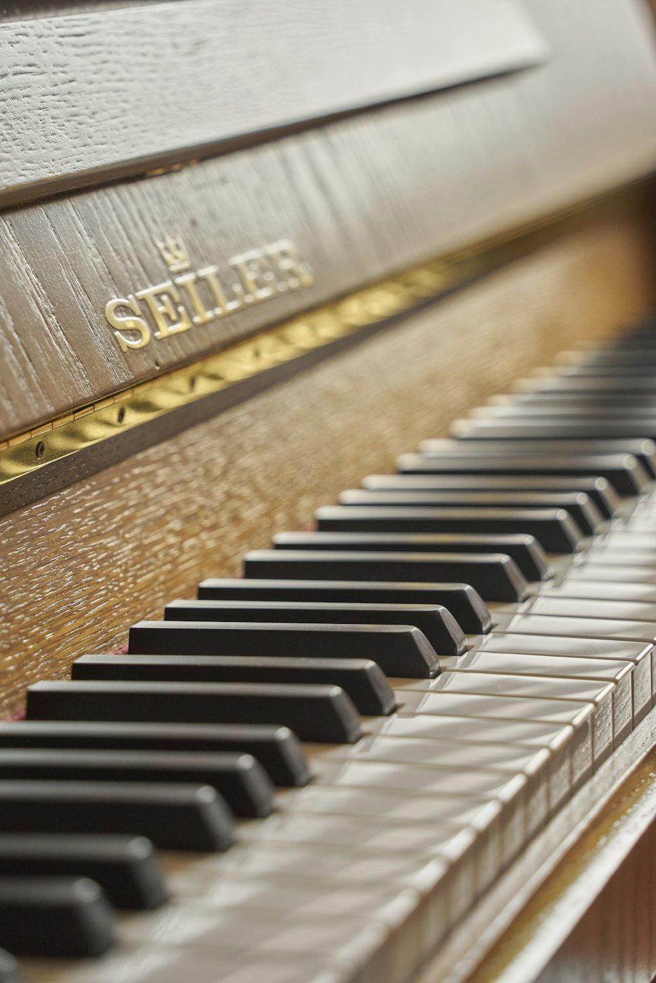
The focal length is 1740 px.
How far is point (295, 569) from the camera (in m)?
0.538
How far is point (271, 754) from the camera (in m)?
0.400
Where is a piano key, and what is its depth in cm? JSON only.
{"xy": [204, 705], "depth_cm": 42.6}
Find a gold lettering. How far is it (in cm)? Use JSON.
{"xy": [204, 290], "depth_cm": 53.2}
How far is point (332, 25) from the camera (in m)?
0.643
